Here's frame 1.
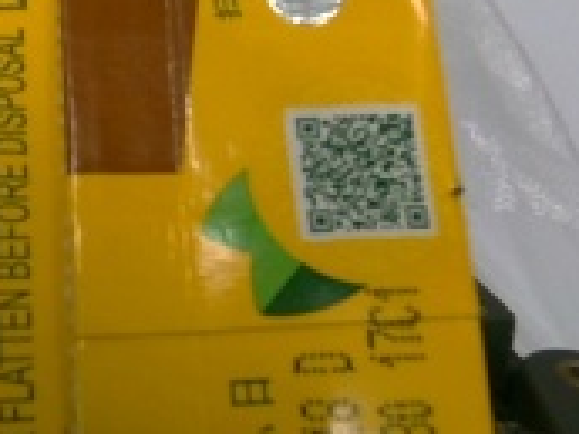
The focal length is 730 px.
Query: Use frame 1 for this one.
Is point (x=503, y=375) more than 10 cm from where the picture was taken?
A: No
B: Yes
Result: A
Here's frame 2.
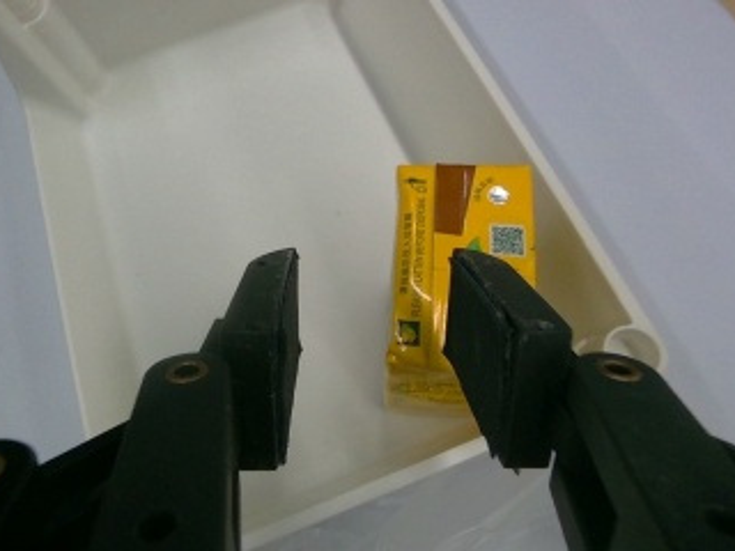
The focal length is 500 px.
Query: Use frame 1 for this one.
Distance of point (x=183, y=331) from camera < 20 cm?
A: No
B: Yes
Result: B
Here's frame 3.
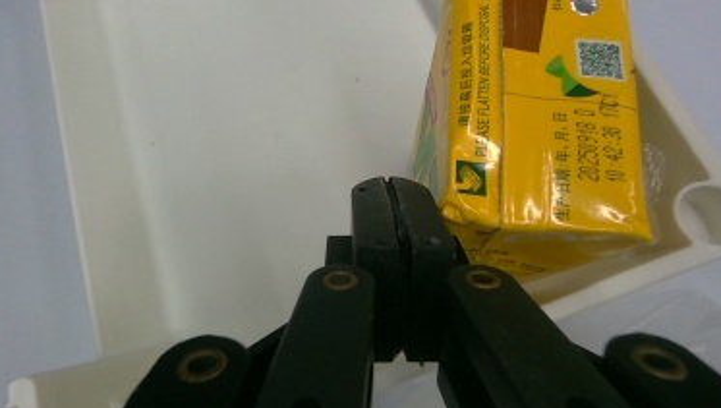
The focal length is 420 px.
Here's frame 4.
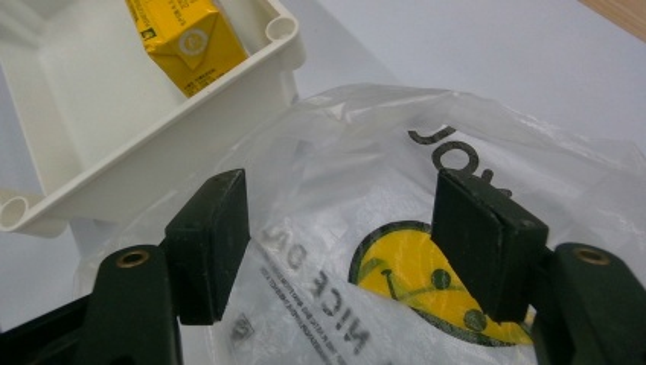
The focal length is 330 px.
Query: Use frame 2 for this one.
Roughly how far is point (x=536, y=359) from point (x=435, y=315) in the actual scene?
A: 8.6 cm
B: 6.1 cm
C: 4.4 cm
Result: B
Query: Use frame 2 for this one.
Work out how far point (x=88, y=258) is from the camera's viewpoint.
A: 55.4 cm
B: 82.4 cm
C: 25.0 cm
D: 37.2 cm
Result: C
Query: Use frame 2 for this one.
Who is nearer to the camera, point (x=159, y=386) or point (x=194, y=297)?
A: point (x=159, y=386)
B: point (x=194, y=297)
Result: A
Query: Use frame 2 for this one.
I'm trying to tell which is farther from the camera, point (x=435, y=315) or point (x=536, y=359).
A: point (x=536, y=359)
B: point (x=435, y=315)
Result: B
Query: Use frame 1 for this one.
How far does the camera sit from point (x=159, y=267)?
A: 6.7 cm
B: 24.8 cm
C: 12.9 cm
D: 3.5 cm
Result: A
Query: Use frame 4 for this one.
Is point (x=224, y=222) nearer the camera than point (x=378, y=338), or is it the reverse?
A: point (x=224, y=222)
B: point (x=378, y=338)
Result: A
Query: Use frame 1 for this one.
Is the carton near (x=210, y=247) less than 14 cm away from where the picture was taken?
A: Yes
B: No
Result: A
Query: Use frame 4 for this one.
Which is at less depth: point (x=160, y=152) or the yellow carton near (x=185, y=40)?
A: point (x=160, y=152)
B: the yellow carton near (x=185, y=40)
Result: B
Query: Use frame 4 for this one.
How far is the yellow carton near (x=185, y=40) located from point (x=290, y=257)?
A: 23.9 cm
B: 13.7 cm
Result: B
